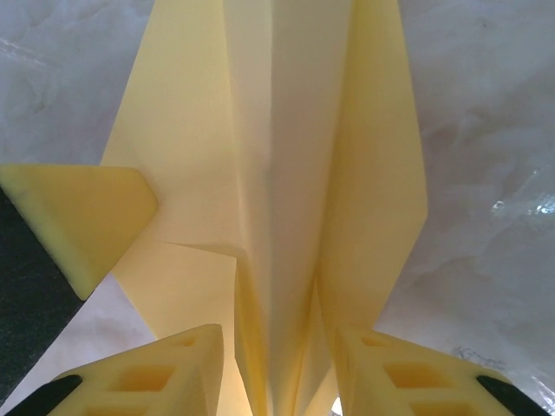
At what distance from the camera does the surface at 462,191 appear?

10.4 centimeters

From where this photo was taken, how far away is the surface at 50,315?

6.7 centimeters

the camera and the surface at 315,229 less than 8 centimeters apart?

no

